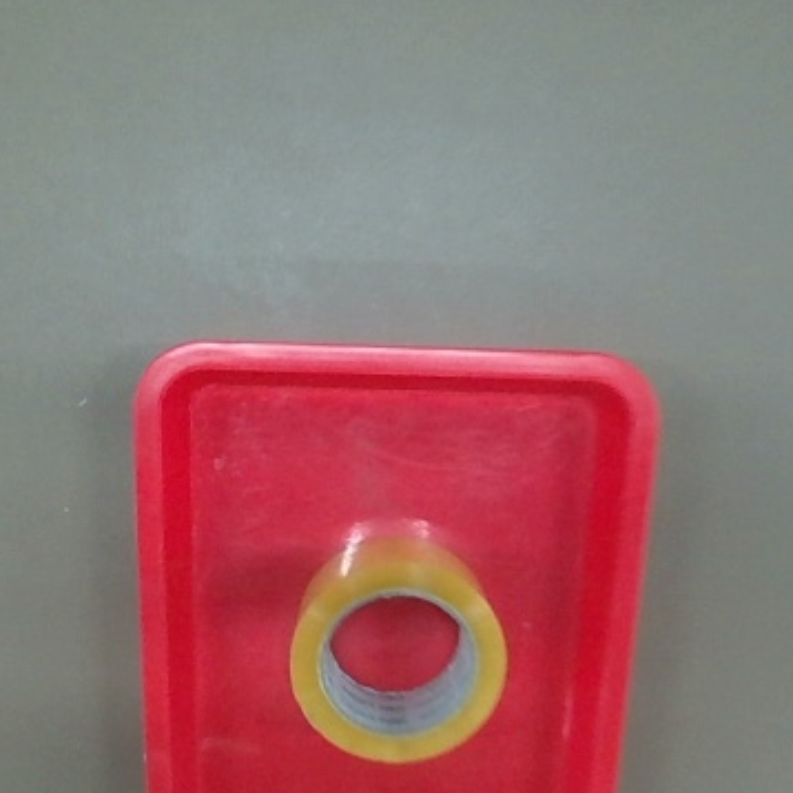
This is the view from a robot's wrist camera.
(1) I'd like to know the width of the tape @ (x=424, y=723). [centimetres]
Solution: ~11.1 centimetres
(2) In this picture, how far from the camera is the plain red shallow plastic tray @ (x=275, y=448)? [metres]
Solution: ~0.464 metres
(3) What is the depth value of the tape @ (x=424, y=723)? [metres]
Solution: ~0.461 metres
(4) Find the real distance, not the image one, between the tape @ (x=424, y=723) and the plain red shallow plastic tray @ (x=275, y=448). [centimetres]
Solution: ~16.8 centimetres
